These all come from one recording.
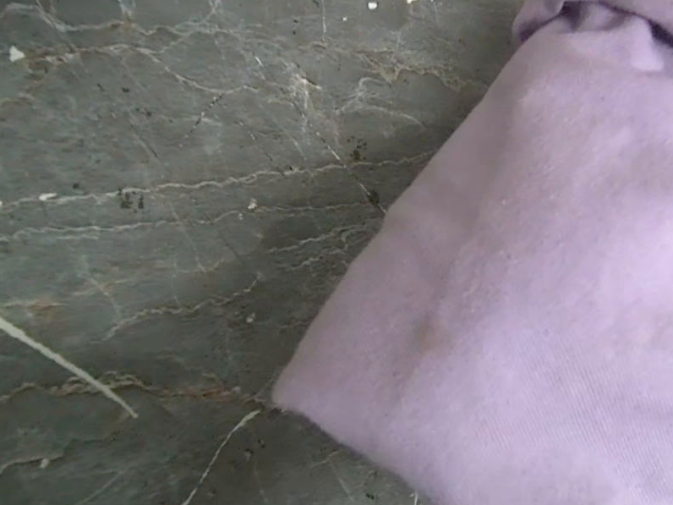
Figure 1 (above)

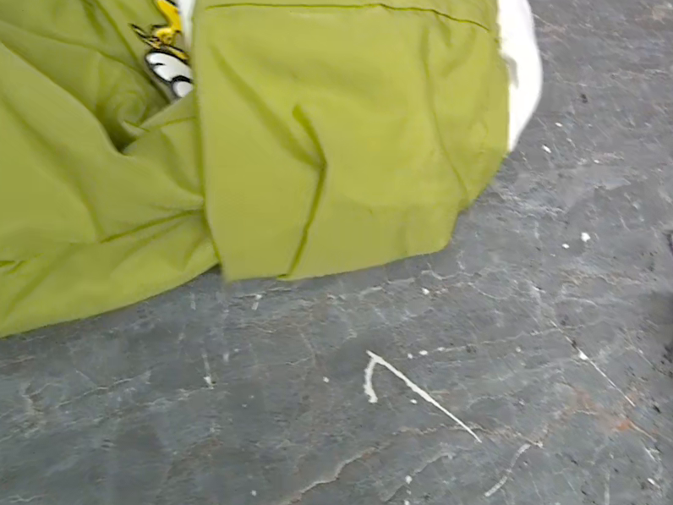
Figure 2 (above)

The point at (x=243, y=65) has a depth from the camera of 26.6 cm.
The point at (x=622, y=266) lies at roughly 32.0 cm from the camera.
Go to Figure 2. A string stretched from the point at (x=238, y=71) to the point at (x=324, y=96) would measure 3.8 cm.
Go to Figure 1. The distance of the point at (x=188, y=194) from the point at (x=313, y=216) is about 3.0 cm.
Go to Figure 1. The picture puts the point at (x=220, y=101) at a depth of 16.0 cm.
